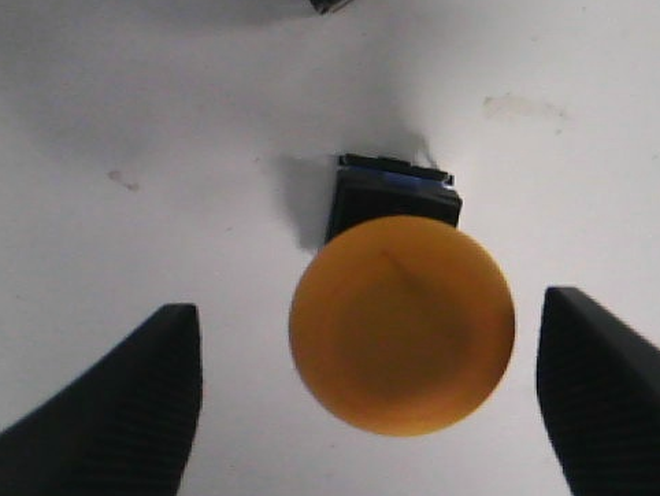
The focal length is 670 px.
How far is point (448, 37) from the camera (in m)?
0.178
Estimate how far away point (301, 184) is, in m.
0.183
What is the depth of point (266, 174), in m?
0.182
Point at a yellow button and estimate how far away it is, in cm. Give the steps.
Location: (403, 319)
Opposite edges: (289, 326), (514, 326)
Span in pixels = 514 - 289 = 225 px
Real span ~ 3.8 cm
Depth = focal length * real span / span in pixels = 670 * 3.8 / 225 = 11.3 cm
